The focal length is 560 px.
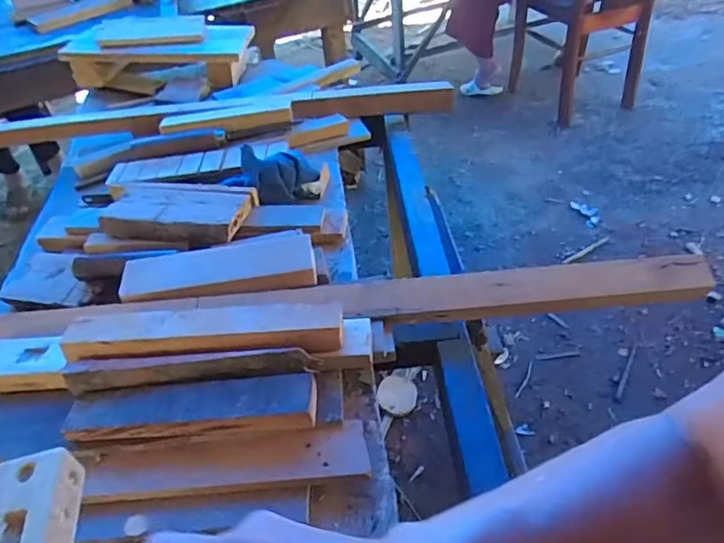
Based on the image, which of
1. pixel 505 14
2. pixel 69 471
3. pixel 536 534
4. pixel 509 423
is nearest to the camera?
pixel 536 534

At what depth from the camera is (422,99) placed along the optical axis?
0.892 meters

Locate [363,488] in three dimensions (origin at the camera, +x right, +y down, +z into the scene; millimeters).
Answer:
(1, 170, 439)

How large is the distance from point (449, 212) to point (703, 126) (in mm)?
1061

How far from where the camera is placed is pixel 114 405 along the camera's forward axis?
0.463 metres

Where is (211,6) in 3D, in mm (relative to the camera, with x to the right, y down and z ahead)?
(-389, -684, 1442)

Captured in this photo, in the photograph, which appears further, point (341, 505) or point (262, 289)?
point (262, 289)

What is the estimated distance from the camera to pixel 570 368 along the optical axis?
1.310m

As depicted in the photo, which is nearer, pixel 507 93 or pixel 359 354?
pixel 359 354

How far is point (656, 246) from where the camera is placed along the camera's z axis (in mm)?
1581

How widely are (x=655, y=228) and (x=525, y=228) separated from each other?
37.1 cm

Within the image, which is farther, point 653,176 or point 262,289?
point 653,176

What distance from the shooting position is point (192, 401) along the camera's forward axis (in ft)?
1.491

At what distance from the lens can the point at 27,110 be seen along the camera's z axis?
1.441 metres

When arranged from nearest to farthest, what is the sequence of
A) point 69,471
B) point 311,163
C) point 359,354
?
point 69,471 → point 359,354 → point 311,163

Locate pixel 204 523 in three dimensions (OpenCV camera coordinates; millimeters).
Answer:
(-119, 190, 423)

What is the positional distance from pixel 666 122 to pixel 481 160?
74.9 cm

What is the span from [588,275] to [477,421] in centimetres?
17.9

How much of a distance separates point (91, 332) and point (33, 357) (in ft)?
0.231

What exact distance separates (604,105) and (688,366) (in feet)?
4.356

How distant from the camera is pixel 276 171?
70.0 cm

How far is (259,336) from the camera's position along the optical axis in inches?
18.52

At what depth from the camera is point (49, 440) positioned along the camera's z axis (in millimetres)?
458
